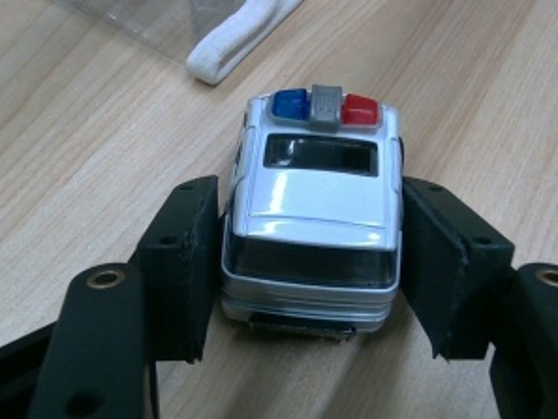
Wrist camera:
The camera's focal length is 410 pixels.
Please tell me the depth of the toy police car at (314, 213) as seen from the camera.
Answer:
approx. 8.1 centimeters
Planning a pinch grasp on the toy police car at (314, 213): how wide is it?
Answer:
approx. 3.6 centimeters
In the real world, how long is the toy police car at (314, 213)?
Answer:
approx. 5.4 centimeters
